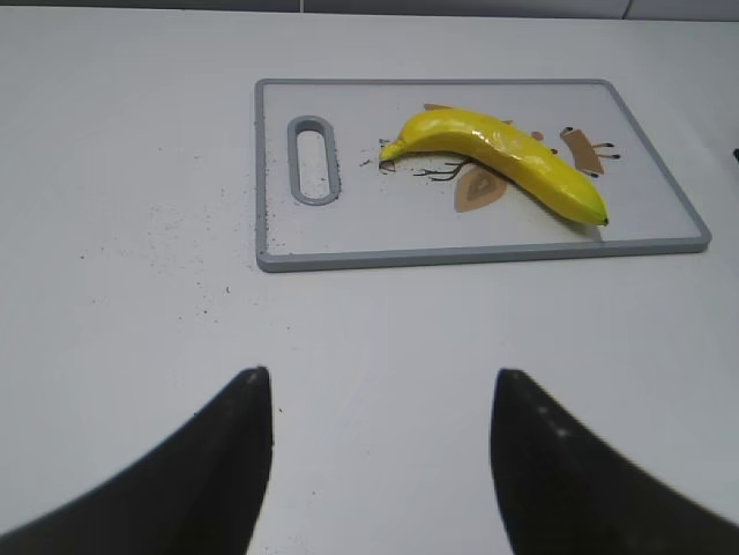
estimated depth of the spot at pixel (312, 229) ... 440 mm
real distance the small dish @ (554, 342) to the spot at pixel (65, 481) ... small dish not found
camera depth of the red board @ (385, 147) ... not visible
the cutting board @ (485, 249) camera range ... 434 mm
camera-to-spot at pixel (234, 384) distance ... 107 mm
